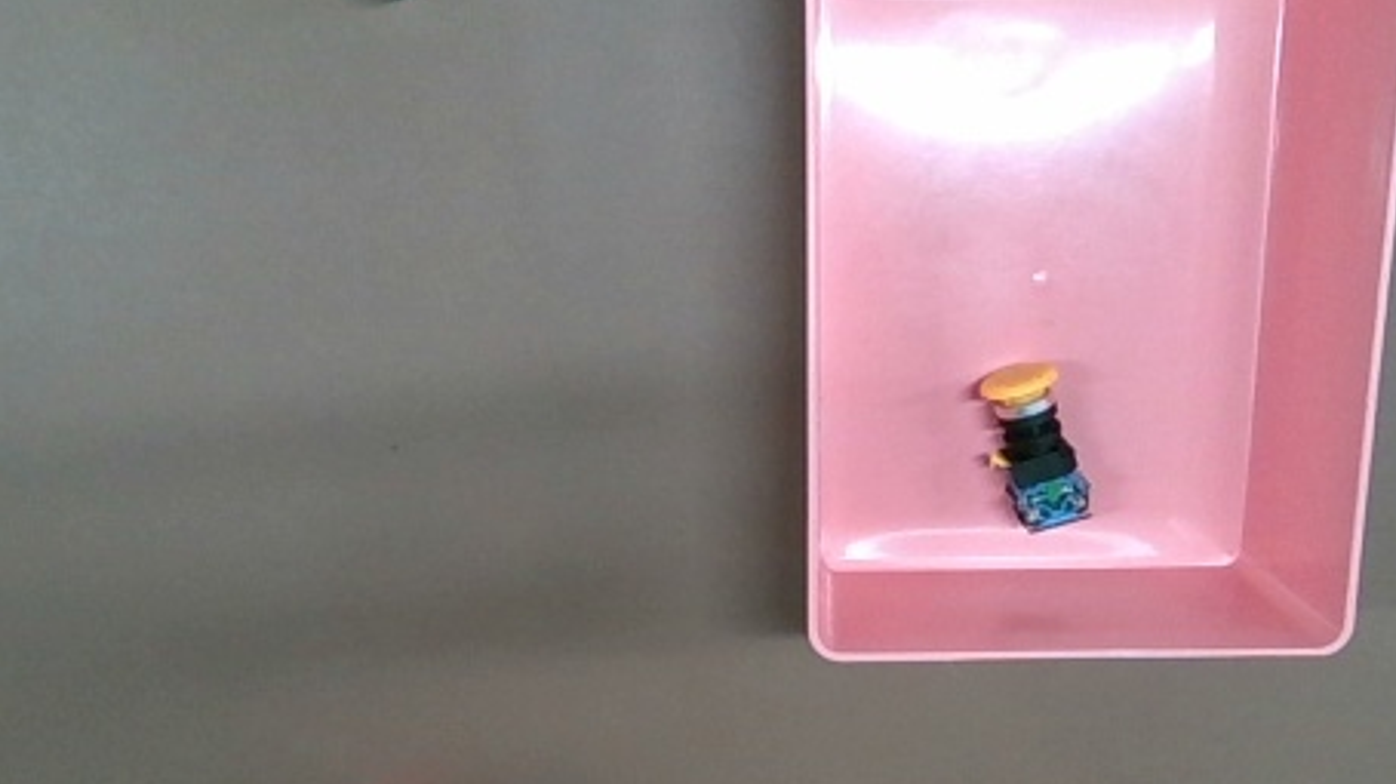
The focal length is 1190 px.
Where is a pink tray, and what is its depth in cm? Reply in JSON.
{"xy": [1102, 619], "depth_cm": 56.9}
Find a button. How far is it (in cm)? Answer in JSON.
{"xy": [1031, 450], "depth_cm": 58.6}
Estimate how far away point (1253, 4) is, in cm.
55.5
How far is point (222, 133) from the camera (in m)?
0.592
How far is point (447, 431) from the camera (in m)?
0.623
